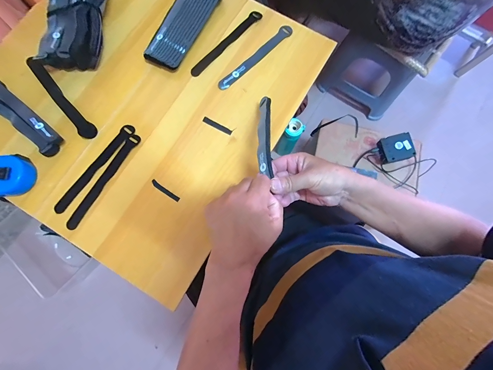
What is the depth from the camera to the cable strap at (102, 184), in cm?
43.3
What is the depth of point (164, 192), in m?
0.428
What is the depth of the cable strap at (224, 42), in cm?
49.4
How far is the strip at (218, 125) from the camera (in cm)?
45.4
